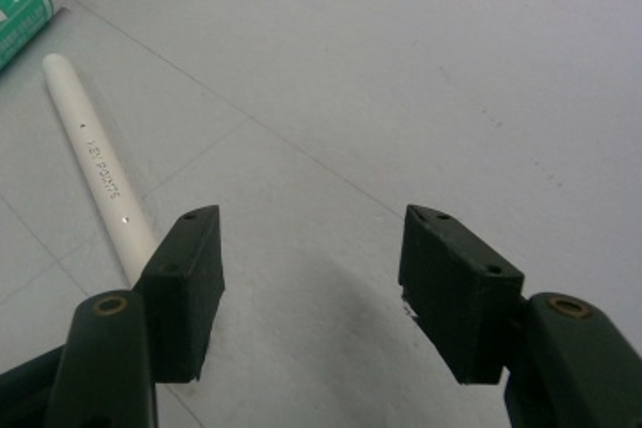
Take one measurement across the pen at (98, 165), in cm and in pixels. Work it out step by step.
Actual size ≈ 1.3 cm
Opposite edges: (83, 172), (116, 158)
Size in pixels = √((116 − 83)² + (172 − 158)²) = 36 px
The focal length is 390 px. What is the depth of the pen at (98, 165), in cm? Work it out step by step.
Distance from the camera = focal length × actual size ÷ size in pixels = 390 × 1.3 ÷ 36 = 14.1 cm
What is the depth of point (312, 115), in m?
0.169
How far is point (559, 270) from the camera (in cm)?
13.3
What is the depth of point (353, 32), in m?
0.203
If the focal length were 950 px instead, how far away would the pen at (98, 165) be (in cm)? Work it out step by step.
Distance from the camera = focal length × actual size ÷ size in pixels = 950 × 1.3 ÷ 36 = 34.3 cm
